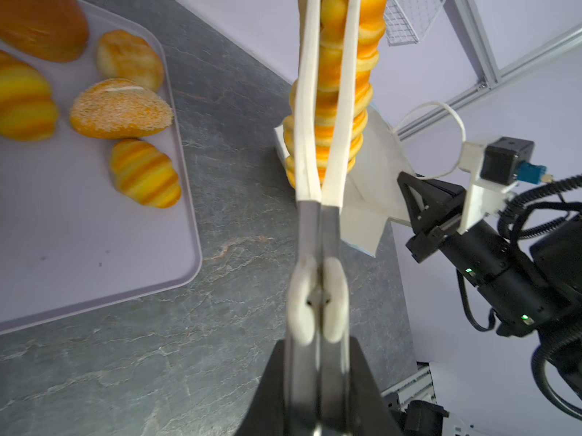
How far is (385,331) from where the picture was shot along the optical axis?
0.623 metres

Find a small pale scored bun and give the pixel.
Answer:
(128, 58)

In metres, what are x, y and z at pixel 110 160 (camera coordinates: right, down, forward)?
(-0.227, -0.069, 0.331)

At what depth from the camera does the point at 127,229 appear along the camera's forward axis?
0.323 meters

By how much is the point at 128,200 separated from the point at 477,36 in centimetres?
78.8

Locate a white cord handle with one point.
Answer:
(427,104)

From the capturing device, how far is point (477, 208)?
0.237m

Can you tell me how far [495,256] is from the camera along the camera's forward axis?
0.784 ft

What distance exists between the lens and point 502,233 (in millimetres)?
245

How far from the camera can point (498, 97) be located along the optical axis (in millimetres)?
678

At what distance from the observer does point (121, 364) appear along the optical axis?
28.7 centimetres

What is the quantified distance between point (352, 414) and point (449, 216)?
264 millimetres

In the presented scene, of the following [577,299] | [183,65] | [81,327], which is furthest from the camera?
[183,65]

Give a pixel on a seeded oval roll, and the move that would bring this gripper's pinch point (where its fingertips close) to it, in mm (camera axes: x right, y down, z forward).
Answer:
(121, 109), offset (-207, -170, 214)

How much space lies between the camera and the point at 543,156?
595mm

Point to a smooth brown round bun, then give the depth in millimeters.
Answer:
(32, 27), 286 millimeters

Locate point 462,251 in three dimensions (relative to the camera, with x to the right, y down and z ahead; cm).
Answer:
(18.9, 3.4, 25.5)

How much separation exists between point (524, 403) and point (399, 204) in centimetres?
64.9

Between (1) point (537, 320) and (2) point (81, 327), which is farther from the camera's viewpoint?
(2) point (81, 327)

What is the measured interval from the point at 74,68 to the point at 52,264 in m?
0.234

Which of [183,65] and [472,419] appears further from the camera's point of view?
[472,419]
